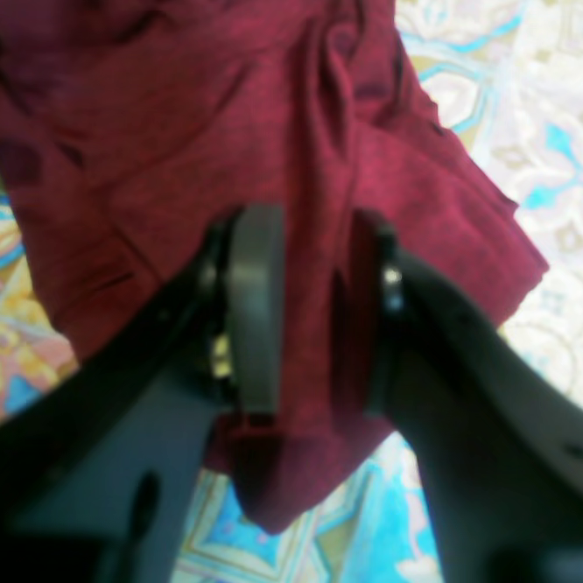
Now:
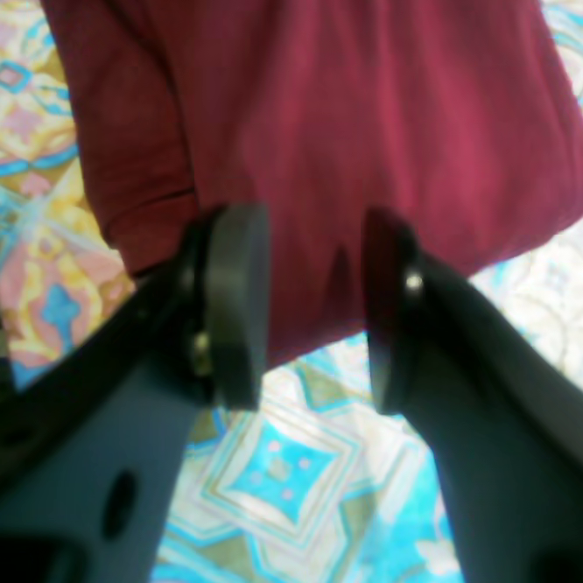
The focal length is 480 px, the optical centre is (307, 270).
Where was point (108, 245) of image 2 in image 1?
[59, 334]
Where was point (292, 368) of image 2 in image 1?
hidden
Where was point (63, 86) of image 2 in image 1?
[3, 193]
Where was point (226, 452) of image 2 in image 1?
[197, 508]
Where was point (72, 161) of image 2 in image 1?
[19, 259]
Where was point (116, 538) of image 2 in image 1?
on the gripper
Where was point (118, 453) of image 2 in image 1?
on the gripper
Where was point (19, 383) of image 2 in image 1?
out of view
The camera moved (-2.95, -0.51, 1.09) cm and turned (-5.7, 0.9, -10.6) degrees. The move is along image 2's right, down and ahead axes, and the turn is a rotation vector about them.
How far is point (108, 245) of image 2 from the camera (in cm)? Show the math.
In image 1: (59, 334)
Lens distortion: small
With the camera's turn undone = (59, 334) rotated by (5.7, -0.9, 10.6) degrees = (47, 239)
Parallax in x = 47 - 108 = -61 px
Pixels from centre = 47 - 307 = -260 px
Depth = (focal length * move right - pixels from centre * move ahead) / parallax = (480 * (-2.95) - (-260) * 1.09) / (-61) = (-1416 - (-283.4)) / (-61) = -1132.6 / (-61) = 18.6 cm
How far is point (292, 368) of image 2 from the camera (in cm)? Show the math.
In image 1: hidden, so can't triangulate
Depth ≈ 19.0 cm
